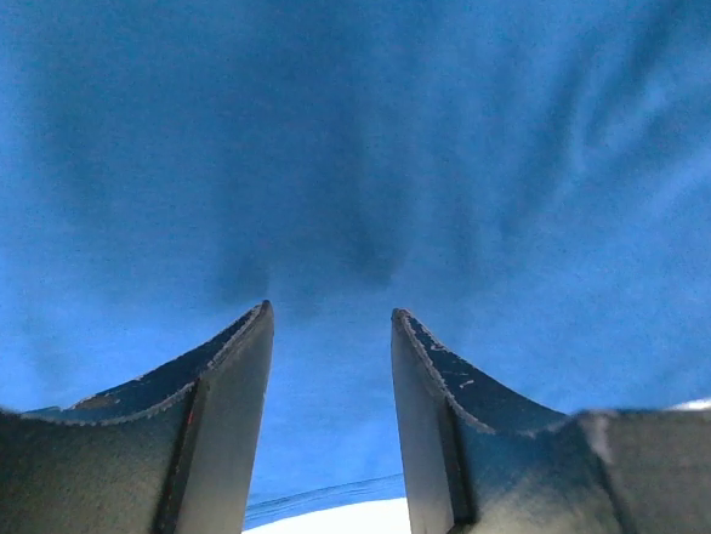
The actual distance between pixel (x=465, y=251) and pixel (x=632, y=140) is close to 0.062 metres.
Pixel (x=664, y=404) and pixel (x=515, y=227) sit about 0.146 metres from each other.
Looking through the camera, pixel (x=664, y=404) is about 0.232 metres away.
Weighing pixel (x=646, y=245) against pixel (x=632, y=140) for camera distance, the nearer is pixel (x=632, y=140).
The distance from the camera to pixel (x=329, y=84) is 0.125 metres.
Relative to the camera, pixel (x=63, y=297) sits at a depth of 0.151 metres.
